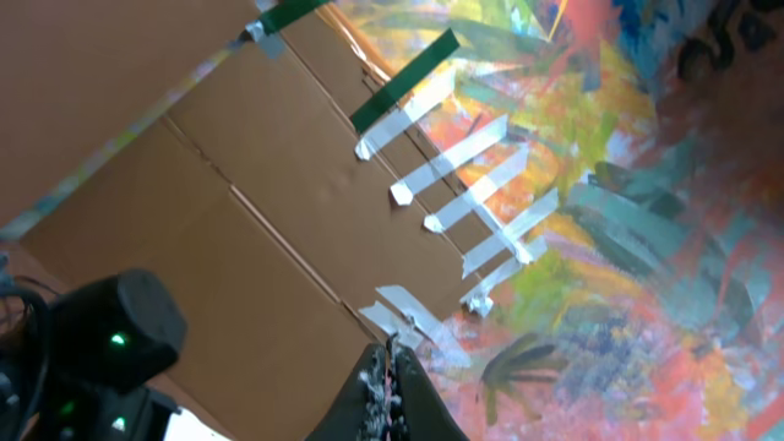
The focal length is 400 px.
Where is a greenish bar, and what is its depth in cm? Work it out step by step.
Location: (445, 44)
Edge pixels: (354, 126), (454, 37)
Size in the image = √((454 - 354)² + (126 - 37)²) = 134 px
Actual size ≈ 31.9 cm
Depth = focal length × actual size / size in the image = 400 × 31.9 / 134 = 95.2 cm
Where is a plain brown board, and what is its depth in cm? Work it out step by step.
Location: (260, 118)
Edge pixels: (216, 70), (442, 317)
Size in the image = √((442 - 216)² + (317 - 70)²) = 335 px
Actual size ≈ 79.9 cm
Depth = focal length × actual size / size in the image = 400 × 79.9 / 335 = 95.4 cm
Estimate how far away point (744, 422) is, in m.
1.223
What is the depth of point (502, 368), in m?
1.091
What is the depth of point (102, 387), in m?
0.263
